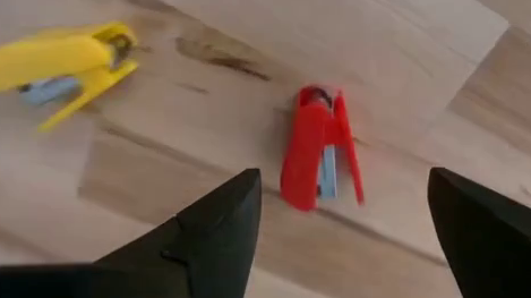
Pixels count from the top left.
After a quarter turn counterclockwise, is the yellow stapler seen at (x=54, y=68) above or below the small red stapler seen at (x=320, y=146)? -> below
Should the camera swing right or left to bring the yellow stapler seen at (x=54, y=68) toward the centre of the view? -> left
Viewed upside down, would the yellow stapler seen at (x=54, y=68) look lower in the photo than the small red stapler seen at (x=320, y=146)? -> yes
